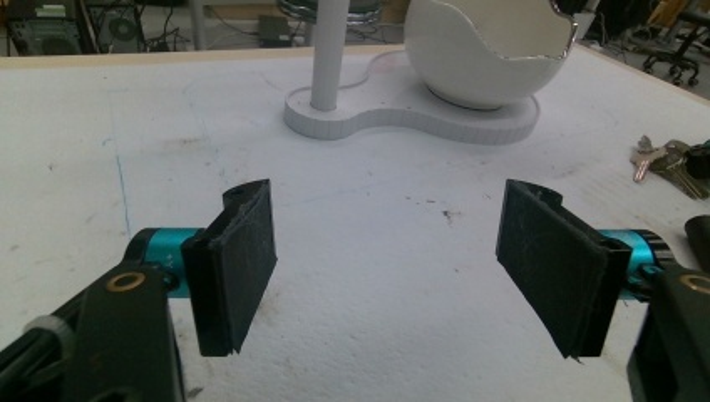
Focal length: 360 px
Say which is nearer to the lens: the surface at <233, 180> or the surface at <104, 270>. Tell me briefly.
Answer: The surface at <104, 270> is closer to the camera.
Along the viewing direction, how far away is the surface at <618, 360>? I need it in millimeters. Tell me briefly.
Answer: It's about 169 mm away.
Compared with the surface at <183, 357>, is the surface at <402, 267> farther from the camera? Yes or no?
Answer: yes
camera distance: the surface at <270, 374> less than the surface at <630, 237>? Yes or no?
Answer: no
